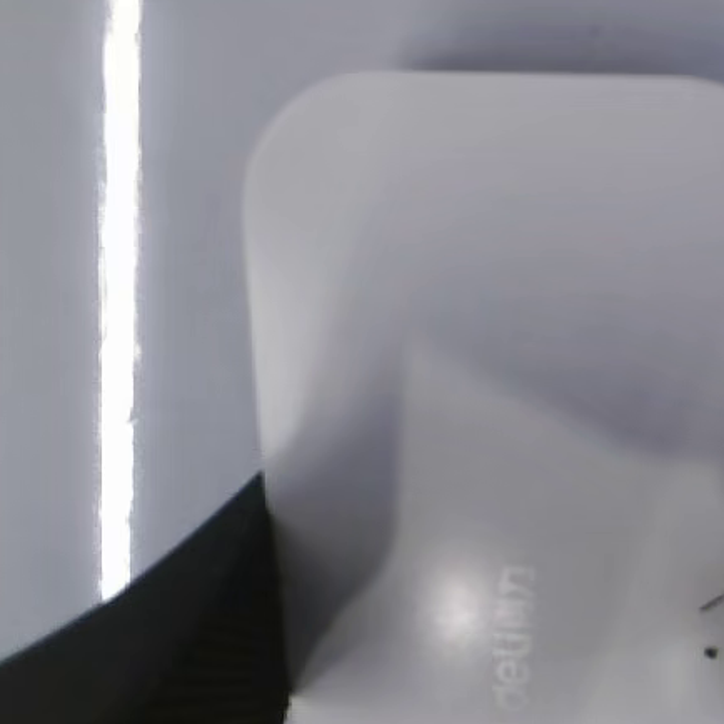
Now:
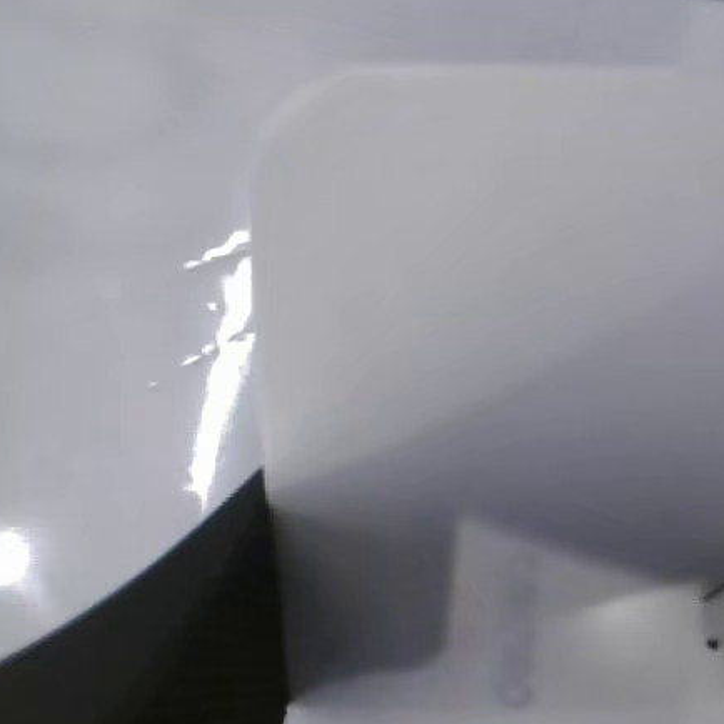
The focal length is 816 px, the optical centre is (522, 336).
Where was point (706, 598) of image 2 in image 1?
moved
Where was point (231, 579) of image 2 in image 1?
on the gripper
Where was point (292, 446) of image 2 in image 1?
moved
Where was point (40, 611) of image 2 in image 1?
out of view
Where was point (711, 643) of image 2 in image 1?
moved
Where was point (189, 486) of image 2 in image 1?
out of view
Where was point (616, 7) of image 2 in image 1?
out of view
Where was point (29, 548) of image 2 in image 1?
out of view
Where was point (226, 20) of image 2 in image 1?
out of view
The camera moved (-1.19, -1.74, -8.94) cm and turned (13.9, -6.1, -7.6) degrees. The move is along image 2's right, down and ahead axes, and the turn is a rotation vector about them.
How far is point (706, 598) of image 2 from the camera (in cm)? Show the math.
Match in image 1: it moved, so can't triangulate
Depth ≈ 10.2 cm
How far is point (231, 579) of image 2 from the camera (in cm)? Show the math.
Match in image 1: it moves with the camera, so can't triangulate
Depth ≈ 8.6 cm
